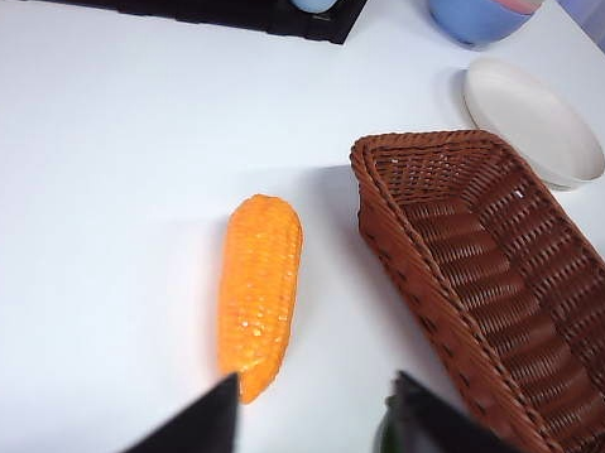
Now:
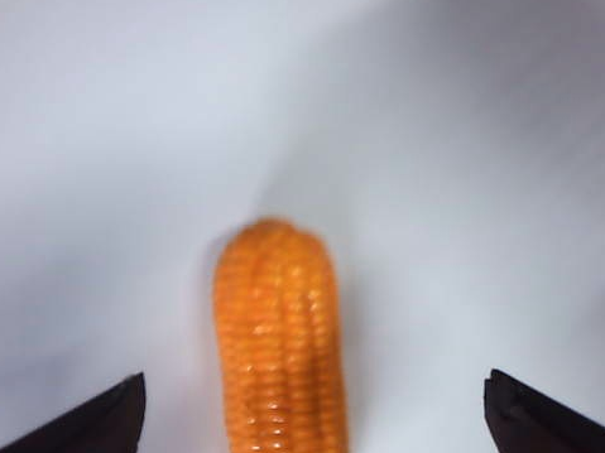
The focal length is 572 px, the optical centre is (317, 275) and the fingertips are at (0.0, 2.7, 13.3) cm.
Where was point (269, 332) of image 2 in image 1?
[265, 237]
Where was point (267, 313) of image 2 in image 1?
[266, 228]
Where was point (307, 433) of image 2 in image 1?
[275, 291]
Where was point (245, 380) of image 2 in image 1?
[244, 257]
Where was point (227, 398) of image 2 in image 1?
[227, 271]
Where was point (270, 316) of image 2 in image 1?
[268, 230]
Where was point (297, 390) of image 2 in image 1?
[274, 269]
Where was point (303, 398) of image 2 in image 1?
[277, 274]
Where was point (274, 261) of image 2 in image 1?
[275, 207]
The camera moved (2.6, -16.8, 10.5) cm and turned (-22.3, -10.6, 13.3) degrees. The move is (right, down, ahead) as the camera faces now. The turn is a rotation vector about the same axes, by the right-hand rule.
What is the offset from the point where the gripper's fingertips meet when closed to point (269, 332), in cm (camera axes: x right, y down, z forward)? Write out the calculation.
Same point in image 1: (265, 237)
Lens distortion: small
Without the rotation = (265, 237) rotated by (22.3, 10.6, -13.3) degrees = (335, -1)
Shift in y = -1 - 332 = -333 px
Pixels from centre = -1 - 275 = -276 px
Depth = (focal length * move down - pixels from centre * move ahead) / shift = (572 * (-16.8) - (-276) * 10.5) / (-333) = (-9609.6 - (-2898)) / (-333) = -6711.6 / (-333) = 20.2 cm
Right of the camera = (x - centre x) * depth / focal length = (269 - 317) * 20.2 / 572 = -1.7 cm
Down from the camera = (y - centre y) * depth / focal length = (332 - 275) * 20.2 / 572 = 2.0 cm
Offset = (right, down, depth) - fingertips = (-1.7, 2.0, 20.2) - (0.0, 2.7, 13.3) = (-1.7, -0.7, 6.9) cm
Between the fingers? no
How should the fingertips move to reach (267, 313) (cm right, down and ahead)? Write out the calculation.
Same point in image 1: (266, 228)
Lens distortion: small
Without the rotation = (266, 228) rotated by (22.3, 10.6, -13.3) degrees = (334, -12)
Shift in y = -12 - 313 = -325 px
Pixels from centre = -12 - 275 = -287 px
Depth = (focal length * move down - pixels from centre * move ahead) / shift = (572 * (-16.8) - (-287) * 10.5) / (-325) = (-9609.6 - (-3013.5)) / (-325) = -6596.1 / (-325) = 20.3 cm
Right of the camera = (x - centre x) * depth / focal length = (267 - 317) * 20.3 / 572 = -1.8 cm
Down from the camera = (y - centre y) * depth / focal length = (313 - 275) * 20.3 / 572 = 1.3 cm
Offset = (right, down, depth) - fingertips = (-1.8, 1.3, 20.3) - (0.0, 2.7, 13.3) = (-1.8, -1.4, 7.0) cm
Between the fingers? no
